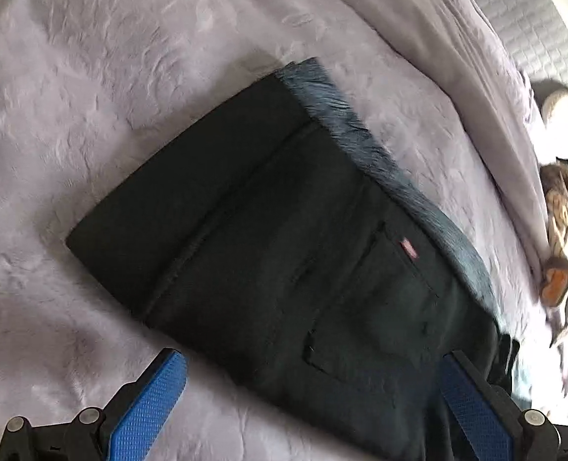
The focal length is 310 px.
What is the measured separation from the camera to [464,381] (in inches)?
3.04

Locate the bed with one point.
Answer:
(61, 74)

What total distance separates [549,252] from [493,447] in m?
0.628

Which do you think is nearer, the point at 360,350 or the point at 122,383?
the point at 122,383

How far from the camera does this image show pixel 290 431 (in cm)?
13.8

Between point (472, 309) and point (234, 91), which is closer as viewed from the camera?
point (234, 91)

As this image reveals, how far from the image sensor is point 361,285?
6.89 inches

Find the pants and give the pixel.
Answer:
[289, 243]

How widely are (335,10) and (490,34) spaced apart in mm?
1055

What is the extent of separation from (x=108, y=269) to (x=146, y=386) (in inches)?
2.11

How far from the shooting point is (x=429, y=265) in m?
0.214

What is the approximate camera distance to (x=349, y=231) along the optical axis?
0.178 m

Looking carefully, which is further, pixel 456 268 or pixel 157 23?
pixel 456 268

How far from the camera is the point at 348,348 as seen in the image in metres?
0.160

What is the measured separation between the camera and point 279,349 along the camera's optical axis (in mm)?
139

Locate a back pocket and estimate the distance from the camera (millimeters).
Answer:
[373, 302], 177 millimeters

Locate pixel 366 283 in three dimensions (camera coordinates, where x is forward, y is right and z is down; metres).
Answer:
(0.178, 0.050, 0.032)

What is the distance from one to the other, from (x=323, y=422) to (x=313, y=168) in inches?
5.75

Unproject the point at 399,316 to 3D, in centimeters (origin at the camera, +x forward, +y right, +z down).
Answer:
(18.8, 7.7, 5.7)

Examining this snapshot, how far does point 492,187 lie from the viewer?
38.8 cm
